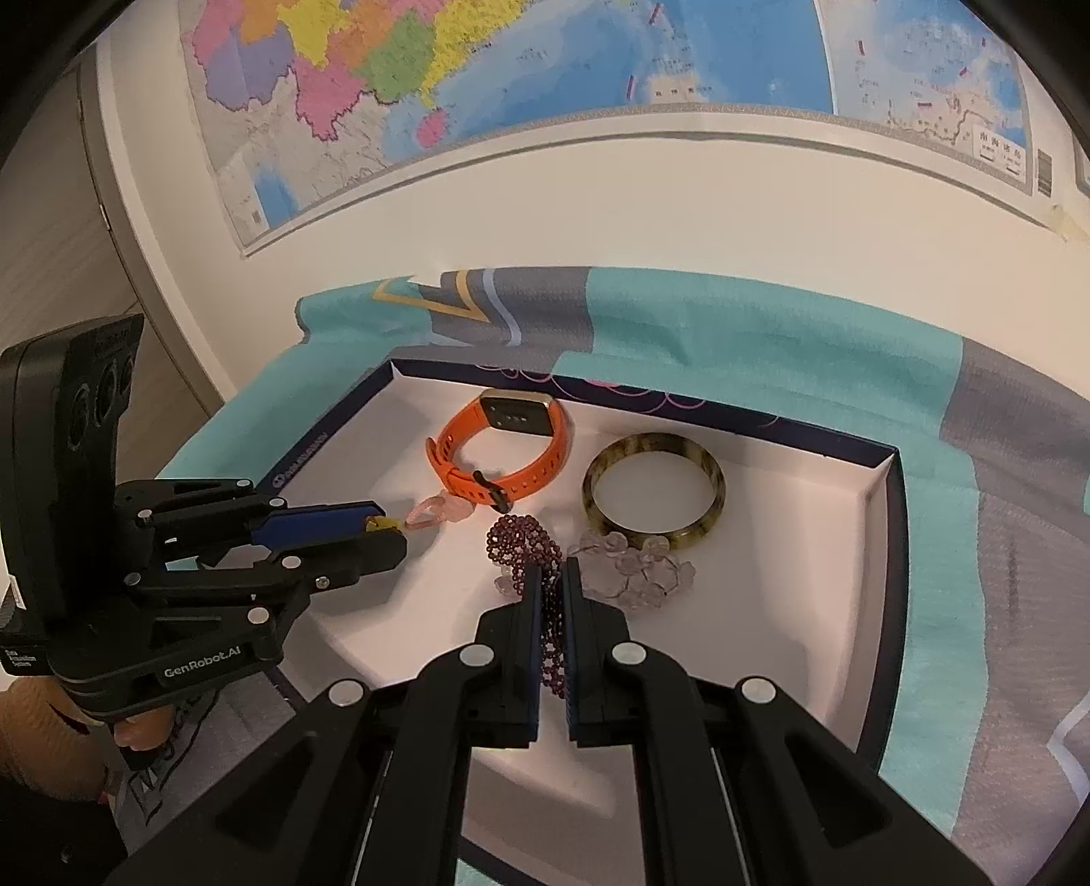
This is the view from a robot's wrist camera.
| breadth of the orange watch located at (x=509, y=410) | 2.6 in |
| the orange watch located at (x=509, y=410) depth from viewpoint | 8.4 in |
